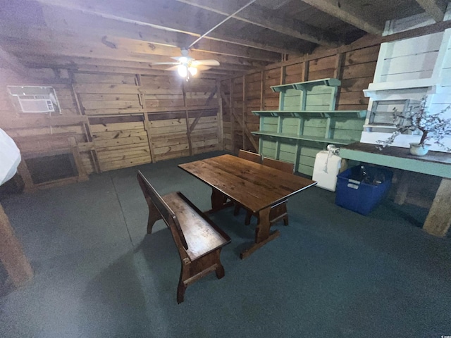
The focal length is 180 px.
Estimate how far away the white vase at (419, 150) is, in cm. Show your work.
Endpoints: (409, 147), (428, 150)
True size ≈ 20.4 cm
Size in pixels = √((428 - 409)² + (150 - 147)²) = 19 px
Distance = focal length · true size / size in pixels = 180 · 20.4 / 19 = 193.3 cm
